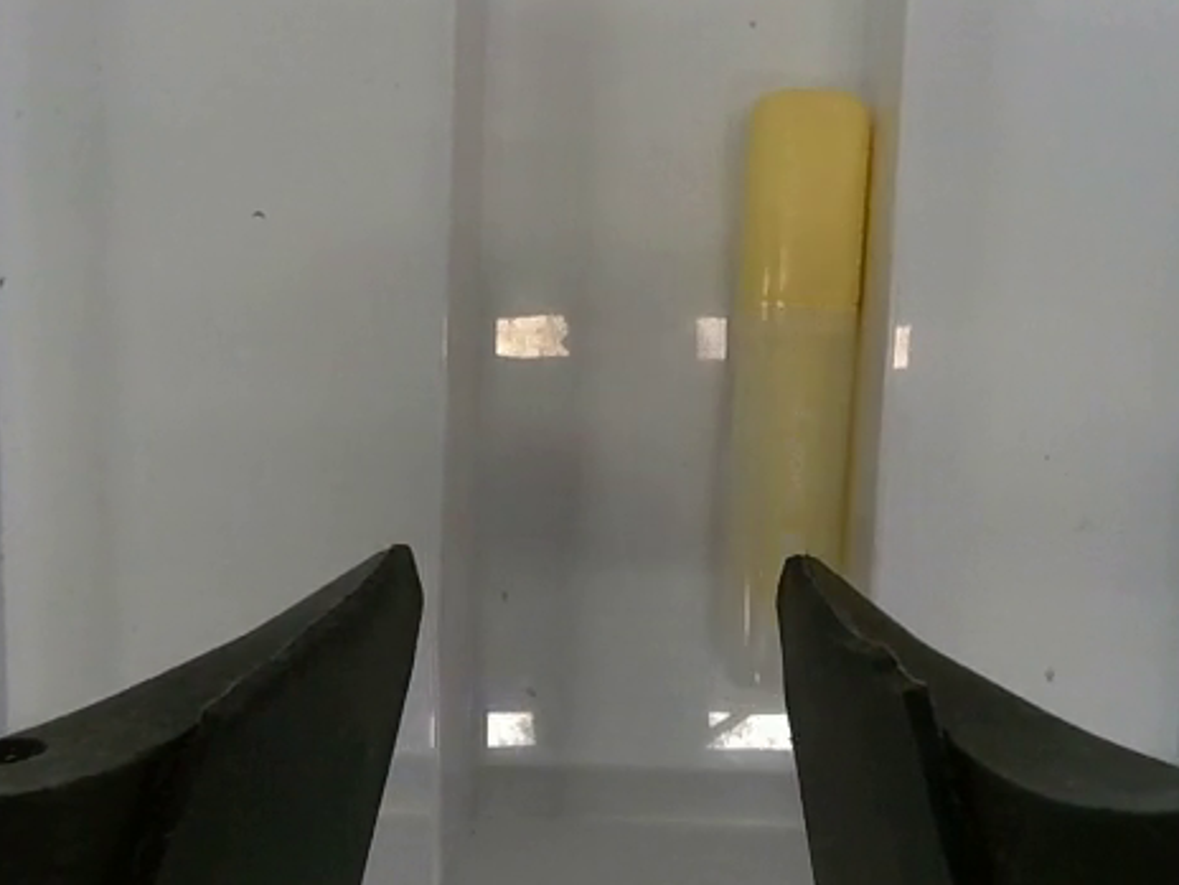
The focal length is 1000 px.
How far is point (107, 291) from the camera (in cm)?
20.7
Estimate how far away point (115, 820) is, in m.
0.065
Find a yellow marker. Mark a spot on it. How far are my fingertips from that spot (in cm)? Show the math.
Where the fingertips would meet: at (596, 578), depth ≈ 14.9 cm
Yellow marker: at (804, 377), depth ≈ 19.5 cm
Ahead = object depth - fingertip depth = 19.5 - 14.9 = 4.6 cm
Right of the fingertips ≈ 3.9 cm
Down from the fingertips ≈ -3.4 cm
Straight-line distance = sqrt(ahead^2 + right^2 + down^2) = sqrt(4.6^2 + 3.9^2 + (-3.4)^2) = 6.9 cm
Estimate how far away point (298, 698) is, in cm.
10.0
